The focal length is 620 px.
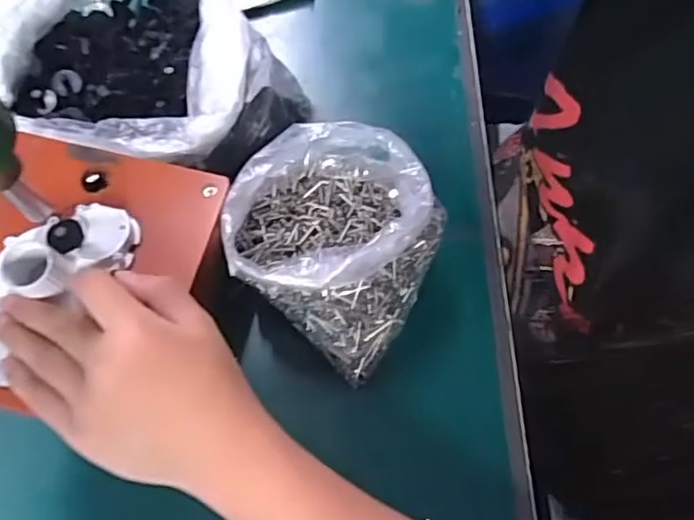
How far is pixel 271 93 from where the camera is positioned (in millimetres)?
411

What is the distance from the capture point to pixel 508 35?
769mm

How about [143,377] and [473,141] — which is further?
[473,141]

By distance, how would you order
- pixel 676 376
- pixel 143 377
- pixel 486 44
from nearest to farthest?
pixel 676 376 < pixel 143 377 < pixel 486 44

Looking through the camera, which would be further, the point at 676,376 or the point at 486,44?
the point at 486,44

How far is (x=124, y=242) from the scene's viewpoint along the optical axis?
0.33m

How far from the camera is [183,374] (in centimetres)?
28.1

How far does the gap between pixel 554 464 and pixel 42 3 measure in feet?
1.41

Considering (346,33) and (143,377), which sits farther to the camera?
(346,33)

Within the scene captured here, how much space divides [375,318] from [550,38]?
23.29 inches

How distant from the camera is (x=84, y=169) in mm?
356

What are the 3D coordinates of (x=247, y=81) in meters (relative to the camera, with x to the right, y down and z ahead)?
(-0.066, -0.118, 0.405)

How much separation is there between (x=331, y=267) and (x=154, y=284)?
0.09 meters

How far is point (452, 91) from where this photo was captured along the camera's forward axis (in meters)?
0.45

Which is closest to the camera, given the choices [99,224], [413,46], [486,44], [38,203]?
[38,203]

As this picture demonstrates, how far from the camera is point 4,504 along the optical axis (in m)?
0.37

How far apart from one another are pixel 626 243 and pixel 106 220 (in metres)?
0.26

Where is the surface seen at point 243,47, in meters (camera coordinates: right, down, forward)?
(-0.071, -0.146, 0.420)

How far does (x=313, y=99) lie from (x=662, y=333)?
29.2 cm

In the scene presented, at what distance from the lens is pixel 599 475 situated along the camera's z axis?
0.25m

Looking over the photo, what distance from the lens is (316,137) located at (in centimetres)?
36.6

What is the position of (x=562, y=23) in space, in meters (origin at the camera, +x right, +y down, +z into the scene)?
(0.268, -0.296, 0.769)

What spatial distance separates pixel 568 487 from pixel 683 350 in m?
0.09
